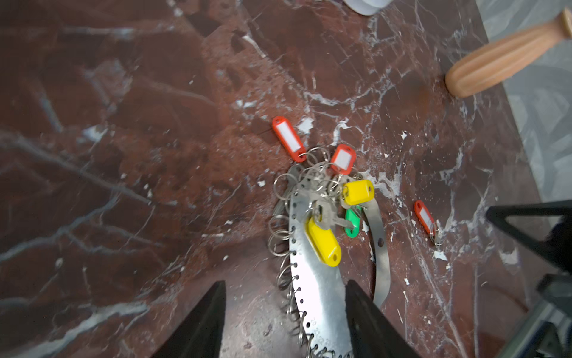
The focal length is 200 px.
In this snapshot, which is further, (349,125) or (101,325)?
(349,125)

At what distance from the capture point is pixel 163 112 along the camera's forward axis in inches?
6.27

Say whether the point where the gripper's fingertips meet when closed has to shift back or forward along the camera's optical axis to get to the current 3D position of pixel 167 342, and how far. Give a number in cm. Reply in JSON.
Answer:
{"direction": "back", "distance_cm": 3.2}

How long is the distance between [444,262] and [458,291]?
0.041 m

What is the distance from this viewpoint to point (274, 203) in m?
0.185

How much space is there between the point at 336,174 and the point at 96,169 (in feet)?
0.647

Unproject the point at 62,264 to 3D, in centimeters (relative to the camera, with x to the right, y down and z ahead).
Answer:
(-13.6, 4.9, 12.2)

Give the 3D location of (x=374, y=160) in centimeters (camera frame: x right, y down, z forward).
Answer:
(11.1, -2.0, 24.7)

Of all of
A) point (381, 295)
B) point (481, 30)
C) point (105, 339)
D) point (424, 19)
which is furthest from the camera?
point (481, 30)

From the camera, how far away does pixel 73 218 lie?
127 mm

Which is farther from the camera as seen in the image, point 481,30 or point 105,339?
point 481,30

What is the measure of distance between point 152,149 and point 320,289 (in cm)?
17.8

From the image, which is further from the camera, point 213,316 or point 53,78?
point 53,78

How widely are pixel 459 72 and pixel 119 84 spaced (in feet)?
1.493

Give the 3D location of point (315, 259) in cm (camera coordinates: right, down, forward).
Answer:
(2.8, 7.0, 18.4)

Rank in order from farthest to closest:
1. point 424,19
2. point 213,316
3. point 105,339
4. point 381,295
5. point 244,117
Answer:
1. point 424,19
2. point 381,295
3. point 244,117
4. point 105,339
5. point 213,316

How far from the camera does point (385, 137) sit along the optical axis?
263 millimetres

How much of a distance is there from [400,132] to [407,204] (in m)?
0.093

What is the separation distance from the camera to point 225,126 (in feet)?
0.582

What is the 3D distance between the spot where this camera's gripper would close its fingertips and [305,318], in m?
0.101

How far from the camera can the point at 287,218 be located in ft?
0.612

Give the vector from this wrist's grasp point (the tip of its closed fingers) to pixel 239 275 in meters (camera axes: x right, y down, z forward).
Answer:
(-0.036, 0.022, 0.067)

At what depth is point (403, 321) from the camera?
222 mm

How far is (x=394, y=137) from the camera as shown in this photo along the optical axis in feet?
0.885

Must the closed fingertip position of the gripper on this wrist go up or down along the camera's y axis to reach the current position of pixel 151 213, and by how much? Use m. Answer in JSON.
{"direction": "up", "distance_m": 0.027}

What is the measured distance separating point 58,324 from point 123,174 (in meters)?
0.088

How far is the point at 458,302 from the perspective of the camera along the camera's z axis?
26.6 centimetres
